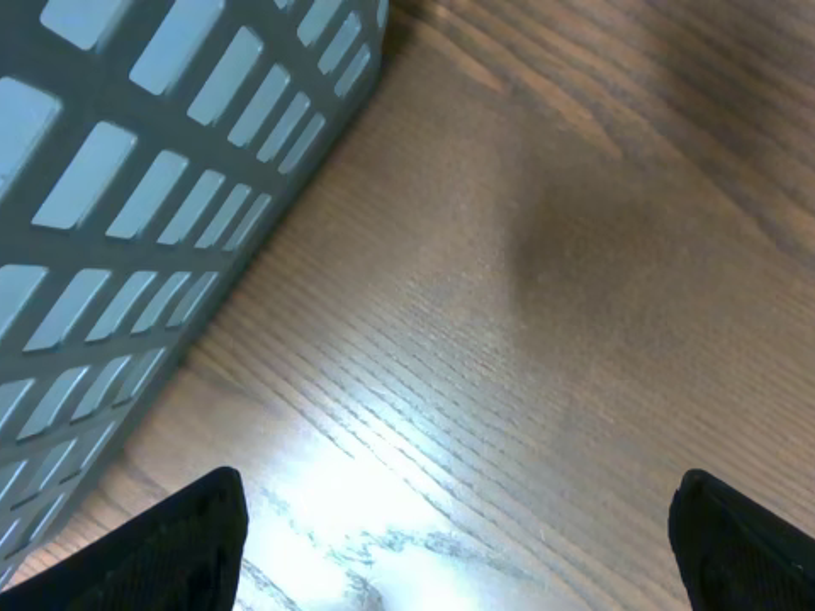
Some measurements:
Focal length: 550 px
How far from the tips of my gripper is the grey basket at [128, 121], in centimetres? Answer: 10.4
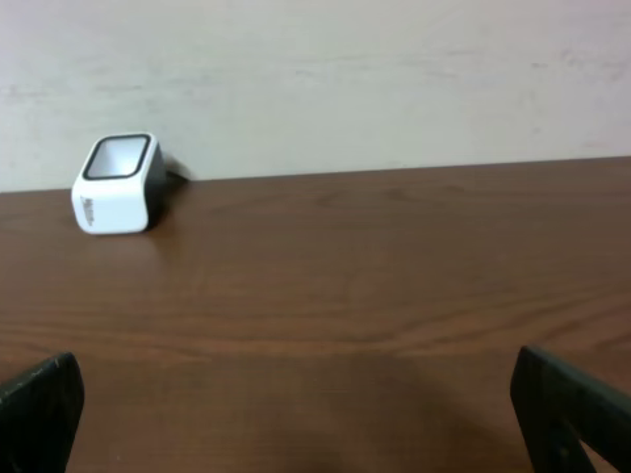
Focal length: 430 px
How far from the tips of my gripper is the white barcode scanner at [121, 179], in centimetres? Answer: 44.7
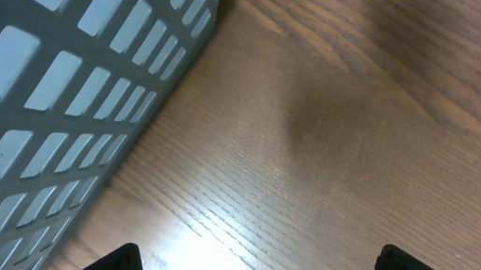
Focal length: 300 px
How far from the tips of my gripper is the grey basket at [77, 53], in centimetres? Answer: 10.5
